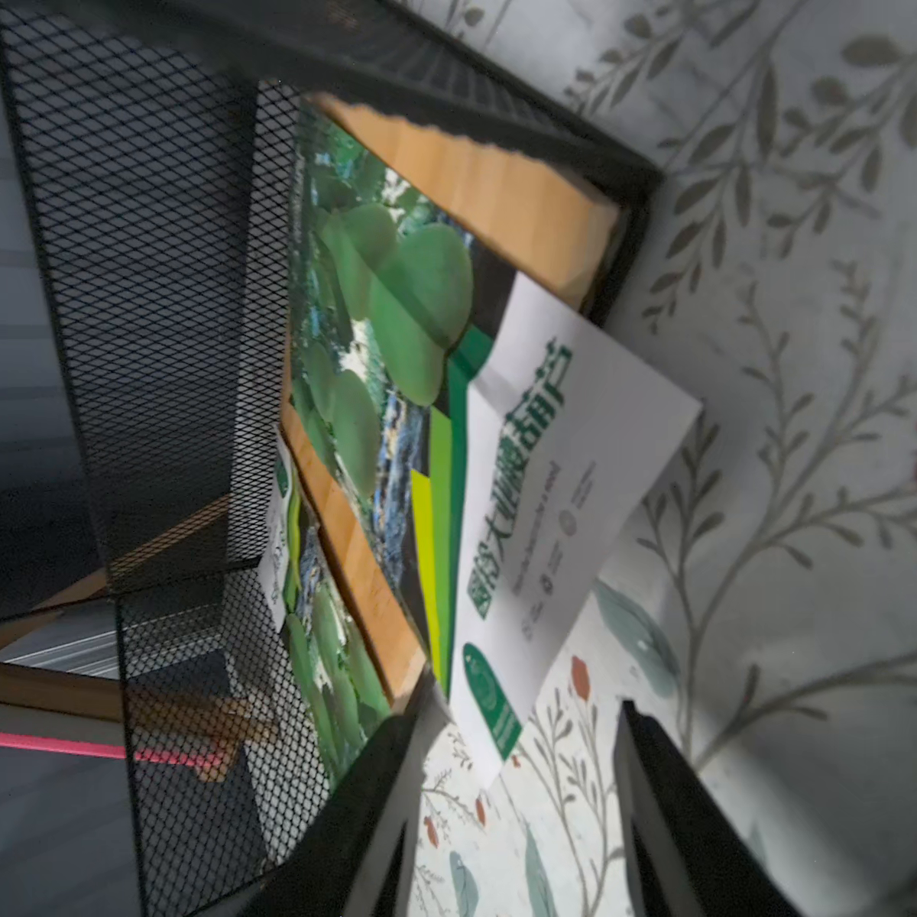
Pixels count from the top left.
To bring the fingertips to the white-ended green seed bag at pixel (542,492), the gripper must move 0.00 m to the right, 0.04 m up and 0.02 m forward.
